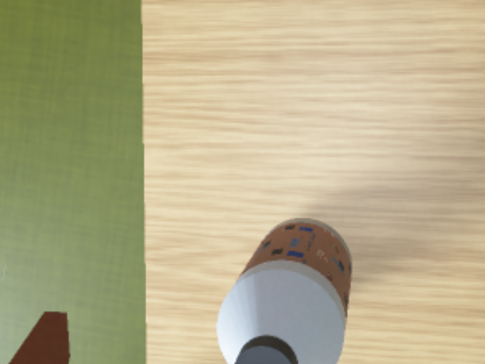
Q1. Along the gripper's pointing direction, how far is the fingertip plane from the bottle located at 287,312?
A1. about 21 cm

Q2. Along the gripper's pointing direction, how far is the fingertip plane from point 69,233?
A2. about 38 cm

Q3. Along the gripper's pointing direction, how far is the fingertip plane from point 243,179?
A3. about 37 cm

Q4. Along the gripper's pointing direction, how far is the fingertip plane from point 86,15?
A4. about 41 cm

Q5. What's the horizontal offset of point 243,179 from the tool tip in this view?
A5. 3 cm to the left

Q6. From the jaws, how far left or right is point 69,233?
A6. 16 cm to the left

